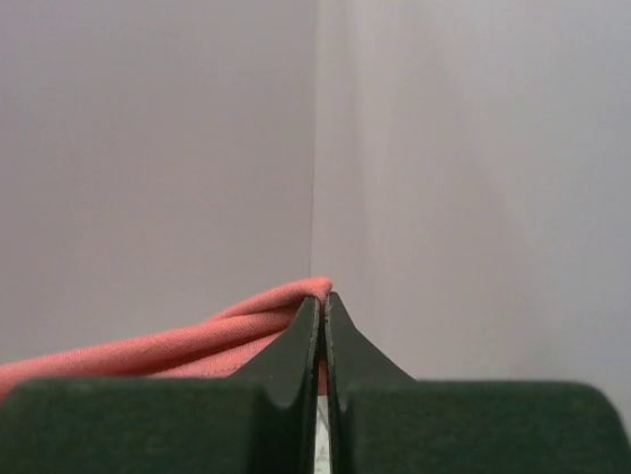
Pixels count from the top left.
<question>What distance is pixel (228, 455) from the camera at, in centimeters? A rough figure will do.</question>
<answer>3 centimeters.</answer>
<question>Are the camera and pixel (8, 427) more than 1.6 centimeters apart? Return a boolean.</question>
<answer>True</answer>
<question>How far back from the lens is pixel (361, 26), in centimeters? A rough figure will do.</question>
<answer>59 centimeters.</answer>
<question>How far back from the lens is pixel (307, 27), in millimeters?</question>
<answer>700 millimeters.</answer>
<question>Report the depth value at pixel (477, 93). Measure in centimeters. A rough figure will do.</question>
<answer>40 centimeters.</answer>
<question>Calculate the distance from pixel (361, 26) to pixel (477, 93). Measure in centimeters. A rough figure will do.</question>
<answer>26 centimeters.</answer>
